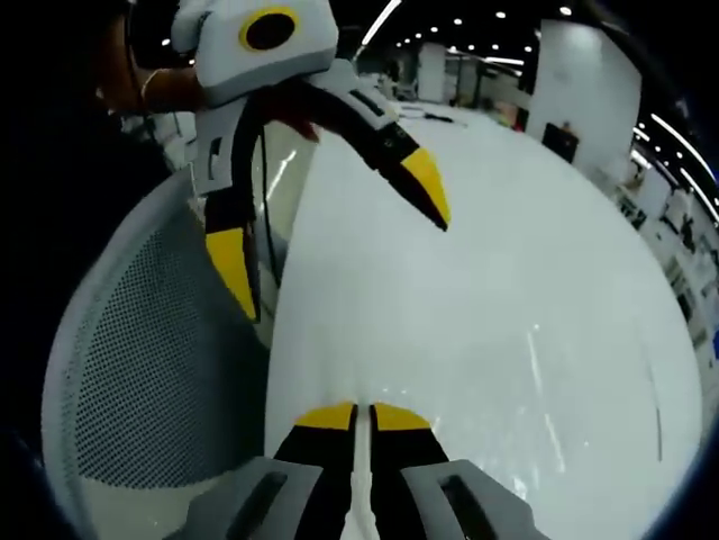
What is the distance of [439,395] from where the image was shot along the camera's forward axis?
0.18 meters

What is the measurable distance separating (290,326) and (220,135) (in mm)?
164

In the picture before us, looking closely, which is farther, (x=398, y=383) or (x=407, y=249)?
(x=407, y=249)

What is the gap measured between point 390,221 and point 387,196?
0.06m

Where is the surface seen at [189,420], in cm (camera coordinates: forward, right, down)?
(13.5, -14.2, 11.0)

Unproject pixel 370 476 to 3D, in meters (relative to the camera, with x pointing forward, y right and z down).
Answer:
(0.136, 0.007, 0.142)

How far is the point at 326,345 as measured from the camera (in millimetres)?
198

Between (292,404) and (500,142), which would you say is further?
(500,142)

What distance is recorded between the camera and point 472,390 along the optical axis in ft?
0.59

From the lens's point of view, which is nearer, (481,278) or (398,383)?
(398,383)

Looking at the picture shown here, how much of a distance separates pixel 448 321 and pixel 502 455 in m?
0.14

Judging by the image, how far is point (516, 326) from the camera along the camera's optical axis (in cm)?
22.0

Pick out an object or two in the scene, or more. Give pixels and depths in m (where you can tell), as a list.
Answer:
- white pillar (573,84)
- table (539,281): 0.263 m
- grey mesh-back chair (146,338)

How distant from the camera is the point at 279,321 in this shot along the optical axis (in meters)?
0.21

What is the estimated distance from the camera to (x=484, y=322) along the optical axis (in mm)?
222

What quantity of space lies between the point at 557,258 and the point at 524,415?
0.28 meters

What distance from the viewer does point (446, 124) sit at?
0.72 meters

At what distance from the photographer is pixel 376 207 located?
1.055 ft
